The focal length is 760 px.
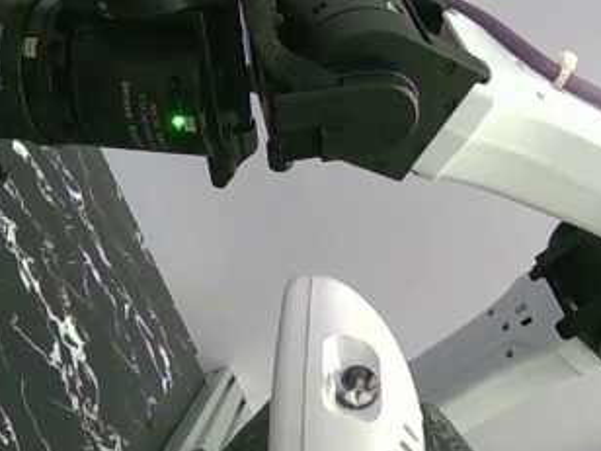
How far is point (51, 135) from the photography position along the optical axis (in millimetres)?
303

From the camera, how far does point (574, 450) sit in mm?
869

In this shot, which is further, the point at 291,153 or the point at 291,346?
the point at 291,153

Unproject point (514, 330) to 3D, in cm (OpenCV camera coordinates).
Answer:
(13.4, 6.6, 46.4)

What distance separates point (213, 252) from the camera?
85.9cm

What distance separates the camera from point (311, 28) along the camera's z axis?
0.941ft

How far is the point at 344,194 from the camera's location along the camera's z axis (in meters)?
0.840

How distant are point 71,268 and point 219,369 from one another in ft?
1.020

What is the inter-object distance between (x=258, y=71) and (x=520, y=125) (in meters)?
0.116

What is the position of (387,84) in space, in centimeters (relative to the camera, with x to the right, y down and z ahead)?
(3.1, -4.9, 27.7)

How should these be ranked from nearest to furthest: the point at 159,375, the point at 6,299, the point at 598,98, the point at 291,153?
the point at 291,153
the point at 598,98
the point at 6,299
the point at 159,375

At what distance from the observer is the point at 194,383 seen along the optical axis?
75.8 centimetres

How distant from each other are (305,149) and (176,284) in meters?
0.582

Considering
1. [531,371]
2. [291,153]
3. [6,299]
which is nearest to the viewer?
[291,153]

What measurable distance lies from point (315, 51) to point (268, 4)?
23mm

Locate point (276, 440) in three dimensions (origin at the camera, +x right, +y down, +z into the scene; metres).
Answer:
(-0.003, 0.025, 0.086)

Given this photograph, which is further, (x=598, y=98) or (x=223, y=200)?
(x=223, y=200)

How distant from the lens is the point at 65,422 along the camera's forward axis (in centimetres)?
49.4

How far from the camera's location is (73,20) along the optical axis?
29.0cm

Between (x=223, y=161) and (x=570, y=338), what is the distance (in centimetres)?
24.7

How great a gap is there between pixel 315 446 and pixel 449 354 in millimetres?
423

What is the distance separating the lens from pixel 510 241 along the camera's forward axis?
2.748 ft
